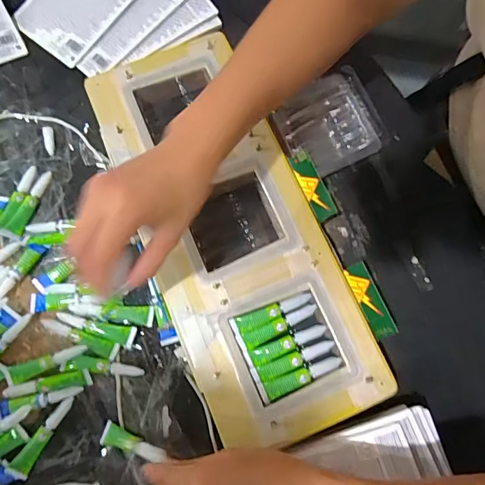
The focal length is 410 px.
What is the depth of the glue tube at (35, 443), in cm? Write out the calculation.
Edges: (73, 403), (0, 477)
Physical size ≈ 10.0 cm
Size in the image = √((73 − 0)² + (477 − 403)²) = 104 px
Depth = focal length × physical size / size in the image = 410 × 10.0 / 104 = 39.4 cm
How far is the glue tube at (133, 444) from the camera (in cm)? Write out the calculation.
Edges: (105, 425), (166, 459)
Physical size ≈ 6.5 cm
Size in the image = √((166 − 105)² + (459 − 425)²) = 70 px
Depth = focal length × physical size / size in the image = 410 × 6.5 / 70 = 38.1 cm
